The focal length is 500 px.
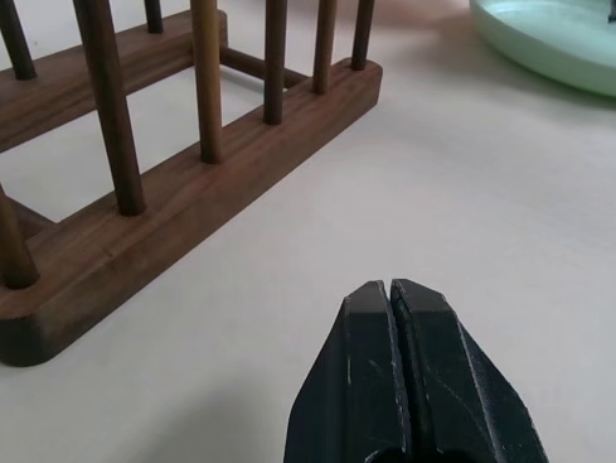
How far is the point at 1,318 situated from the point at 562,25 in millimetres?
437

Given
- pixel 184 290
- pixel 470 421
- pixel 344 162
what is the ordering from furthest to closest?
pixel 344 162, pixel 184 290, pixel 470 421

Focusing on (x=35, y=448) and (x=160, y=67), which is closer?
(x=35, y=448)

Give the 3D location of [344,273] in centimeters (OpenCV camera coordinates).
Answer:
(1.3, 1.5, 17.2)

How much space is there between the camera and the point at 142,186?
0.169 m

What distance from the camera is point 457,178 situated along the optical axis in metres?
0.223

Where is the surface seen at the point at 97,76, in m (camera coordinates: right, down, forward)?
(-0.054, -0.040, 0.133)

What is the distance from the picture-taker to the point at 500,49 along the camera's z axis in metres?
0.330

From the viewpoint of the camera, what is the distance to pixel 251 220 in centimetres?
19.0

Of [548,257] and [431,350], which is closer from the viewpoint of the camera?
[431,350]

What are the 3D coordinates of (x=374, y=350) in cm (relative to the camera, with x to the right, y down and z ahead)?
(1.0, 1.7, 7.0)

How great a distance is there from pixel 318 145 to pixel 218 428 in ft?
0.450

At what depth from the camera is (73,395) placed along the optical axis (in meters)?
0.131

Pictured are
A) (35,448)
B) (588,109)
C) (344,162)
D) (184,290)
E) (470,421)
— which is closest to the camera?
(470,421)

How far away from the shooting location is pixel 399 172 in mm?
223

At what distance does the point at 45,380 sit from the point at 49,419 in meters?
0.012

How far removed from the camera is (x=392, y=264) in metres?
0.177

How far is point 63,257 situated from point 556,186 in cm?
20.3

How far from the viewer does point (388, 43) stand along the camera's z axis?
0.336m

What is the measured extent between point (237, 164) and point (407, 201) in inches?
2.81

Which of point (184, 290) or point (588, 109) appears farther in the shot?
point (588, 109)

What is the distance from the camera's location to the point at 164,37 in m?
0.268

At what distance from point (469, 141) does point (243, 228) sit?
5.12 inches
